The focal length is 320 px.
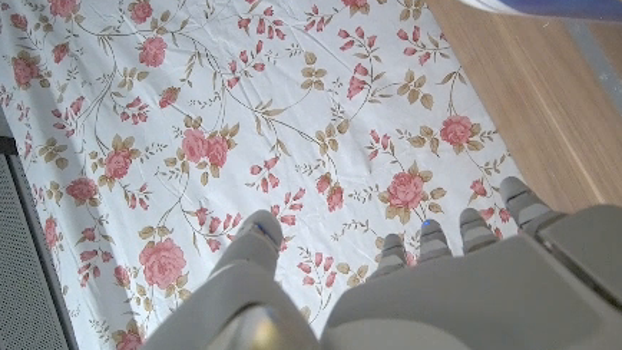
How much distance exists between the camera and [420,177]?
0.49 metres

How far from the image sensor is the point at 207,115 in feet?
2.08

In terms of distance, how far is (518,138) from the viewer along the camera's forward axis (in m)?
0.40

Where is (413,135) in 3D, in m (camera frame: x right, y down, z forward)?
(0.169, -0.059, 0.501)

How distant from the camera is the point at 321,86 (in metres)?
0.56

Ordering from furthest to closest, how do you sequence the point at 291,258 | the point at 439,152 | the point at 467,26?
the point at 291,258
the point at 439,152
the point at 467,26

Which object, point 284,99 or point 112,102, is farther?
point 112,102

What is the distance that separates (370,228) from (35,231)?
4.970 feet

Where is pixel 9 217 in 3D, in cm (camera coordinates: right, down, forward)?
(-113.7, 15.0, 140.9)

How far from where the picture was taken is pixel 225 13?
0.64 metres

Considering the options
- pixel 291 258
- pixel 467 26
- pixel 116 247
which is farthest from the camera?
pixel 116 247

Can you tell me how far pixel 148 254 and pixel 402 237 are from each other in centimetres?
45.6

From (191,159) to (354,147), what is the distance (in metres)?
0.31

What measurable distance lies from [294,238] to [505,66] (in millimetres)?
390

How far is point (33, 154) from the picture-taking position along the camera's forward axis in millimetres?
760

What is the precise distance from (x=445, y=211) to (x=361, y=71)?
0.844 ft

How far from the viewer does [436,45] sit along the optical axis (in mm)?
501

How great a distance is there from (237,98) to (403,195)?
0.35m

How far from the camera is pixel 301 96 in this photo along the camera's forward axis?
1.879ft

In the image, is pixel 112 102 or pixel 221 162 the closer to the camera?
pixel 221 162

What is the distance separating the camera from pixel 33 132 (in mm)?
763

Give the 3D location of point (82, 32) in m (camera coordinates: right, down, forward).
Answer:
(-0.476, -0.278, 0.758)
